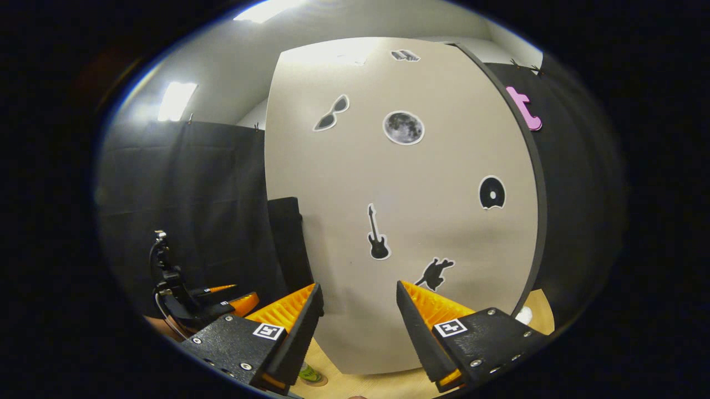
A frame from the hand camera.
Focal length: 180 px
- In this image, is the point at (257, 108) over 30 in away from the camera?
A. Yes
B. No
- A.
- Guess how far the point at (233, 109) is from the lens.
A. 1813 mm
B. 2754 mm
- A.
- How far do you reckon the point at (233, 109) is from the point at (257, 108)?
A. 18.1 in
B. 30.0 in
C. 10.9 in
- A.
